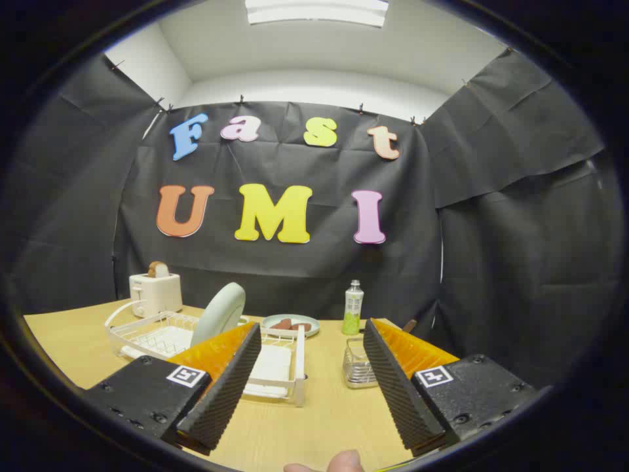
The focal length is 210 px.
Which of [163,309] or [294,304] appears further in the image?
[294,304]

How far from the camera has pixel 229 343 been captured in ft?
0.342

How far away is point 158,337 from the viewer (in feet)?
1.240

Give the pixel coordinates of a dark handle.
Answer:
(408, 325)

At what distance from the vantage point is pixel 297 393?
0.715 ft

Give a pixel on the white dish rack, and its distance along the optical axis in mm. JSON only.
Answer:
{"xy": [165, 334], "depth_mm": 414}

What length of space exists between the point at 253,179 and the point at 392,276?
0.913 meters

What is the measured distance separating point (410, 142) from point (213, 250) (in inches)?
54.34

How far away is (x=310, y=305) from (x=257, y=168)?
82.9 centimetres

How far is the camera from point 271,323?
687 mm

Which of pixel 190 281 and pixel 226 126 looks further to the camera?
pixel 226 126

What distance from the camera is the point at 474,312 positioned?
2.296 ft

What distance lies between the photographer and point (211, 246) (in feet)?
3.026

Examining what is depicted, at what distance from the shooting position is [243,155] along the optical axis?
102.5 cm

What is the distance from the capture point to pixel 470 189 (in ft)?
2.661

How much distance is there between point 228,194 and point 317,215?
0.467 meters

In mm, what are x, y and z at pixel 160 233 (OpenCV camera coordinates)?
(-791, -19, 870)

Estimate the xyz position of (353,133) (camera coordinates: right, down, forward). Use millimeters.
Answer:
(247, -751, 1182)

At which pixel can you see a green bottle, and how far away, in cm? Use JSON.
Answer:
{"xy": [354, 309], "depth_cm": 64.1}

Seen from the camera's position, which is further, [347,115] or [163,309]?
[347,115]
